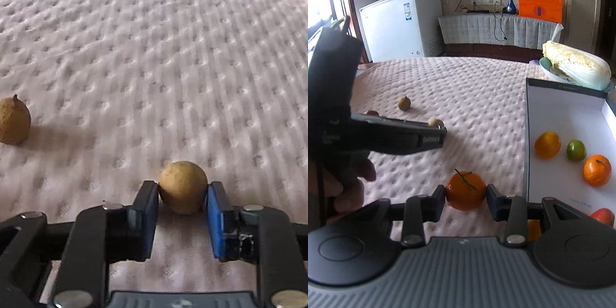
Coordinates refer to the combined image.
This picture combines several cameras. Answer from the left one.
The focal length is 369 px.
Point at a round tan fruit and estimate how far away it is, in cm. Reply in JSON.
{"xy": [183, 194], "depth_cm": 15.3}
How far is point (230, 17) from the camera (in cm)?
31.8
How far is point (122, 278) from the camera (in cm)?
14.5
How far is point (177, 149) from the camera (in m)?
0.20
